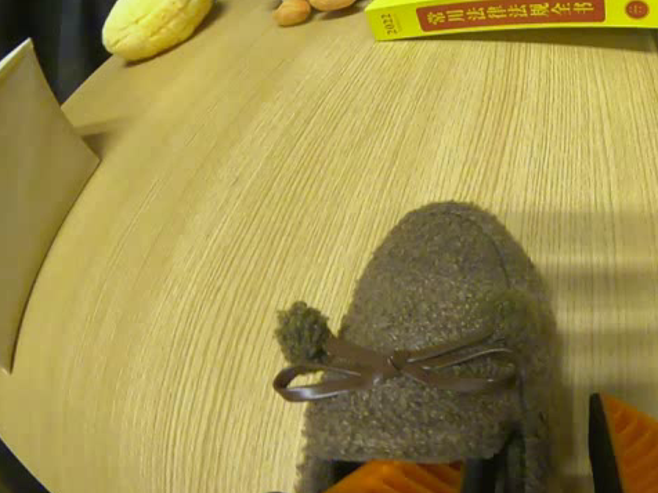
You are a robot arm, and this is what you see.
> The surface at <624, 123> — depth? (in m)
0.235 m
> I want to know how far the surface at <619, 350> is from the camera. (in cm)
16.9 cm
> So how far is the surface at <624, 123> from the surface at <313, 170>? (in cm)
21.3 cm
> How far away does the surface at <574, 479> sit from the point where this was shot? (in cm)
14.6 cm
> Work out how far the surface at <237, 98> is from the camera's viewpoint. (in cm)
41.6 cm
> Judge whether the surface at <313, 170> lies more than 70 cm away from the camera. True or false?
false
